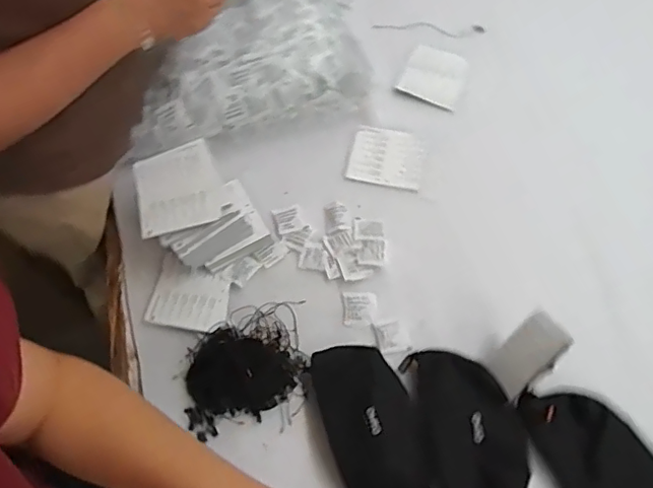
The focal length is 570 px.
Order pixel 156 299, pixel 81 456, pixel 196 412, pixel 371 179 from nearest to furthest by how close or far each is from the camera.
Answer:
pixel 81 456 < pixel 196 412 < pixel 156 299 < pixel 371 179

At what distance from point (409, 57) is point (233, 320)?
48.0cm

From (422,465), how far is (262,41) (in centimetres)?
56.9

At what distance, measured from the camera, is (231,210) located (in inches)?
26.12

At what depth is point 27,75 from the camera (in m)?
0.533

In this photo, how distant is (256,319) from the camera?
26.79 inches

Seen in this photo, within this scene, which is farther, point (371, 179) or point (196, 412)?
point (371, 179)

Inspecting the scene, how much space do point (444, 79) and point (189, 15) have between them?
405mm

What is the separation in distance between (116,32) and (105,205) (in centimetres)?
24.1

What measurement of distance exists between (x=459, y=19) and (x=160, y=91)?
0.473 m

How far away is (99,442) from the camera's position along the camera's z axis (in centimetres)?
37.9

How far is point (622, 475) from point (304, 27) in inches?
25.79

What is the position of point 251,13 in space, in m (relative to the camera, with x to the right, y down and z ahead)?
(-0.106, -0.322, 0.796)

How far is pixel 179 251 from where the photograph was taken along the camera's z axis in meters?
0.656

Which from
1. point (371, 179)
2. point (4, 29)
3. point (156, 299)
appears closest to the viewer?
point (4, 29)

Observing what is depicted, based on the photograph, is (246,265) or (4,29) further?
(246,265)

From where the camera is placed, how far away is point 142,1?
57.1cm

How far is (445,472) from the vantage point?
1.933 feet

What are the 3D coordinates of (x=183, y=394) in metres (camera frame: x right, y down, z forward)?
(-0.167, 0.175, 0.646)

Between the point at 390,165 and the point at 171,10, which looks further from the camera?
the point at 390,165

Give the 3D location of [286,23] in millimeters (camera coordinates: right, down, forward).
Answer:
(-55, -301, 781)

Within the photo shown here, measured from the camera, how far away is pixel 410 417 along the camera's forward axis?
61.0 cm

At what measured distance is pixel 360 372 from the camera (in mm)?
625
